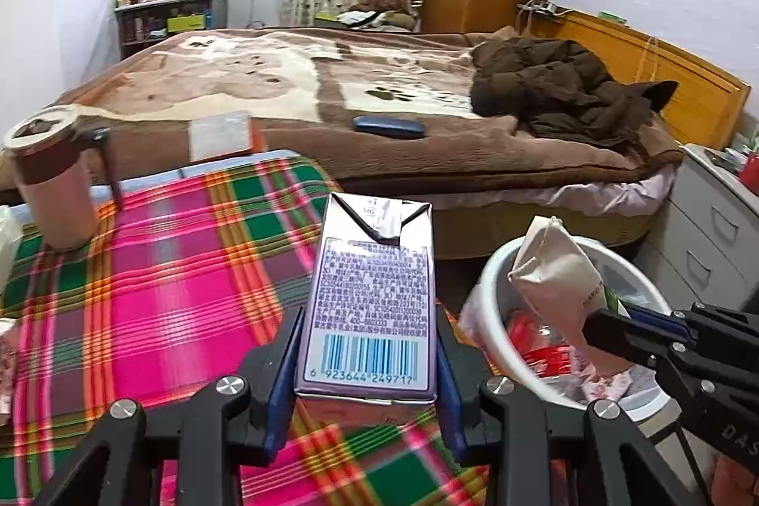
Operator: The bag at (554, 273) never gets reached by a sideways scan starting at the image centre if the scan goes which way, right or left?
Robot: left
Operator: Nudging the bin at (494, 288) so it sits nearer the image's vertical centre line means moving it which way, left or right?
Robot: left
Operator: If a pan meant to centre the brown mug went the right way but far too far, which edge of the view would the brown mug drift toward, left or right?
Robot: right
